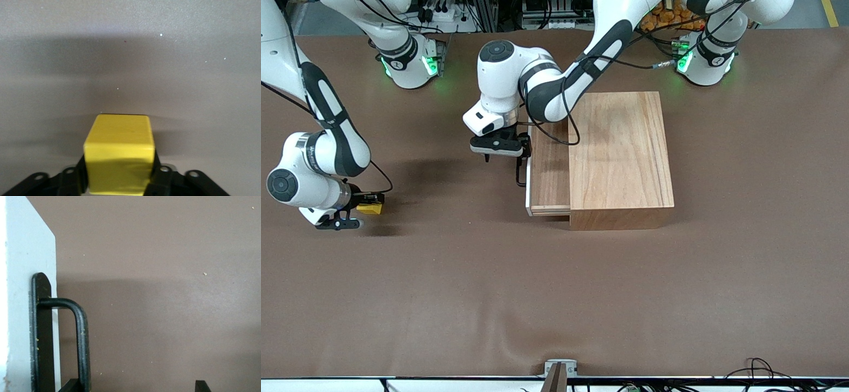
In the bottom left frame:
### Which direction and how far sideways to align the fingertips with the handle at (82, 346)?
3.9cm left.

